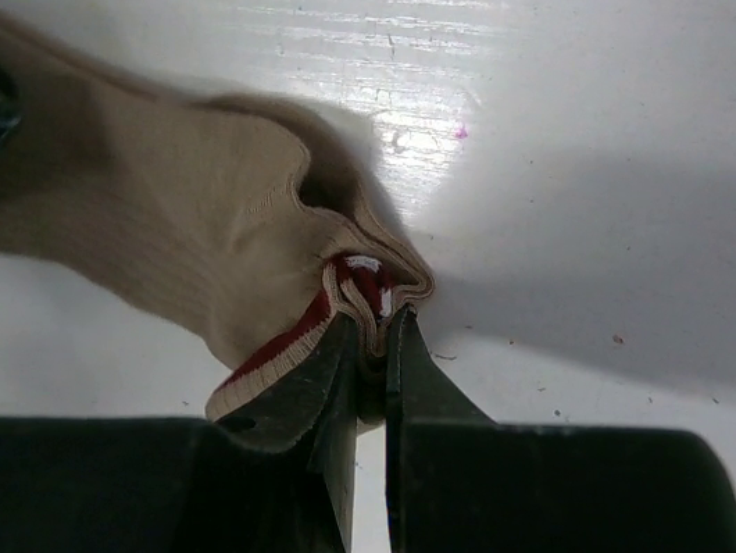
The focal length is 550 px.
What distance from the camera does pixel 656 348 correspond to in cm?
13.6

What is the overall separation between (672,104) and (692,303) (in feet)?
0.160

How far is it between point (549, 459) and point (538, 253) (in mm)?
110

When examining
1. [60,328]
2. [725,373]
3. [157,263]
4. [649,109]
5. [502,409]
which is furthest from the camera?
[60,328]

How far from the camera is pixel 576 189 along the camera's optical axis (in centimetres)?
12.4

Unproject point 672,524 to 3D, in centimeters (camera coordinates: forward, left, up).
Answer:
(3.0, -1.7, -1.4)

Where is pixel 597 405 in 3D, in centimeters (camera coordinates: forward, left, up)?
(15.2, -6.5, -3.6)

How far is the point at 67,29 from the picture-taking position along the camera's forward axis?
155 mm

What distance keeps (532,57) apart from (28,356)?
0.245 meters

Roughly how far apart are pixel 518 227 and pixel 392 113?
0.138 ft

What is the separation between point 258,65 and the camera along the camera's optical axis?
0.455ft

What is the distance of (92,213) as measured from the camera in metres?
0.186

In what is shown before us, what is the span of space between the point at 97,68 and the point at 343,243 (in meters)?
0.088

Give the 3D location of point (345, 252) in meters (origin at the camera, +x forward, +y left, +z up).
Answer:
(0.149, 0.006, 0.007)

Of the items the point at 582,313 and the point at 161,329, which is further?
the point at 161,329

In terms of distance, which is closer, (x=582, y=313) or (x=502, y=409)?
(x=582, y=313)

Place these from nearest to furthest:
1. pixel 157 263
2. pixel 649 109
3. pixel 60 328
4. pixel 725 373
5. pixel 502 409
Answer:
pixel 649 109
pixel 725 373
pixel 502 409
pixel 157 263
pixel 60 328

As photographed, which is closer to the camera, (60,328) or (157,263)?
(157,263)

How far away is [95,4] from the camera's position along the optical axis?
0.147 metres

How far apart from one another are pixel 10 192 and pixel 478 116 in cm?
16.1

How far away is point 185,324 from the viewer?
0.651 ft

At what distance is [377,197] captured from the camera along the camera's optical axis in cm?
14.5

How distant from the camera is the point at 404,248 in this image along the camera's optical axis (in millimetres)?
148
